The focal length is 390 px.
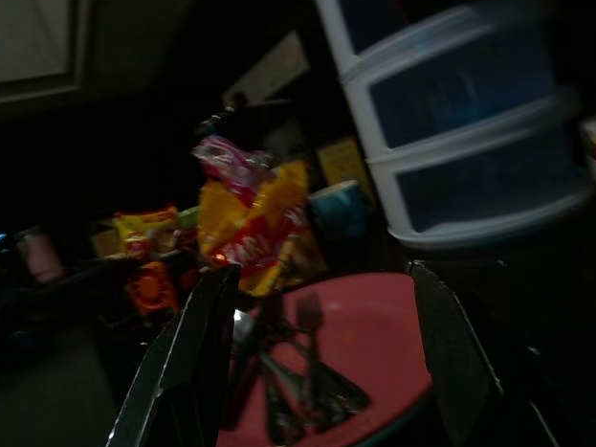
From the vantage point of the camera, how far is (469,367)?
7.4cm

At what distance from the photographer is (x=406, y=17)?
0.389 meters

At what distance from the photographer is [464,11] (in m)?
0.348

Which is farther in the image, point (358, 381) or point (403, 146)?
point (403, 146)

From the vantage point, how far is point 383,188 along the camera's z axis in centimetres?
46.8

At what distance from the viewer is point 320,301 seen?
36.0 centimetres

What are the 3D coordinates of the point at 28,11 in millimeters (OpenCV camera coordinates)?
(-758, -594, 1061)

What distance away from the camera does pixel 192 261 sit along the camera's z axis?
1.783 feet

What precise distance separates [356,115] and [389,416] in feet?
1.169

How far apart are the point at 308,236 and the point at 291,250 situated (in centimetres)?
3.5

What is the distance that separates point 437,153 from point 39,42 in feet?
3.903

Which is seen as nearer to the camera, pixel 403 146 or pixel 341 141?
pixel 403 146

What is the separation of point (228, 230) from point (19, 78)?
97.3 cm

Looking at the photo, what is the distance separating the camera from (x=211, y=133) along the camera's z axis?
60.8cm

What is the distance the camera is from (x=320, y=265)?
49.3 centimetres

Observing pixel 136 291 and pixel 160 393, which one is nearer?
pixel 160 393

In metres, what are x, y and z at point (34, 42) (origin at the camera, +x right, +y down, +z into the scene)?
(-0.743, -0.510, 1.066)

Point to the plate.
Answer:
(372, 348)
